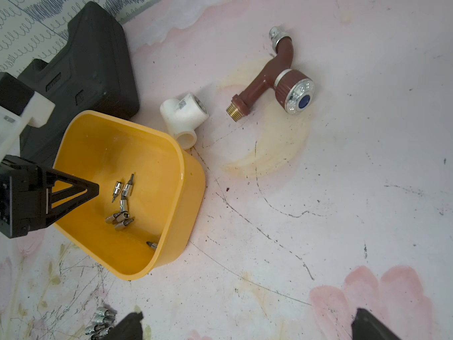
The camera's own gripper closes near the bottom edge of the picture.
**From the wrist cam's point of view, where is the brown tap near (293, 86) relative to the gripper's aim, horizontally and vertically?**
1.9 inches right, 3.1 inches up

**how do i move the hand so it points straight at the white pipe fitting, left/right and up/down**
3.2 inches left, 1.8 inches up

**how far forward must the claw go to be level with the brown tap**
7.5 inches

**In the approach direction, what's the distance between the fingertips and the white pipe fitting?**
9.4 inches

